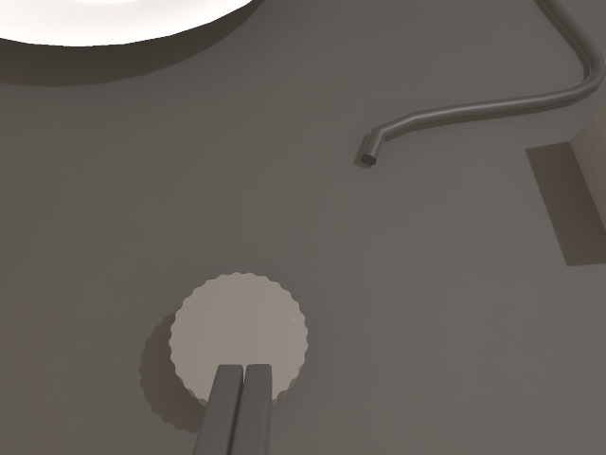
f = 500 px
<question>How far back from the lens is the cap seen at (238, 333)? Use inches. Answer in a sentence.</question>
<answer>It's about 5.6 inches away.</answer>
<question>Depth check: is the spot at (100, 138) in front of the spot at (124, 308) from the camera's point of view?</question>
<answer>no</answer>
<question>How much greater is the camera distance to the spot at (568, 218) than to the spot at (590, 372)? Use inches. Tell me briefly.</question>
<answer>1.0 inches more distance.</answer>
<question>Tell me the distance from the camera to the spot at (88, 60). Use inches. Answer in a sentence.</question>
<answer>That's 7.9 inches.</answer>
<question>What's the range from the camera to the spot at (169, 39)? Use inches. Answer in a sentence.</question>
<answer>The depth is 8.3 inches.</answer>
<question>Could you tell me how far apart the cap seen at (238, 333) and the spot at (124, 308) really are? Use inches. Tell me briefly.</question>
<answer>Best guess: 1.7 inches.</answer>
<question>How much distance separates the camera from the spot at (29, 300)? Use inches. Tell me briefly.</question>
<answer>Estimated at 6.2 inches.</answer>
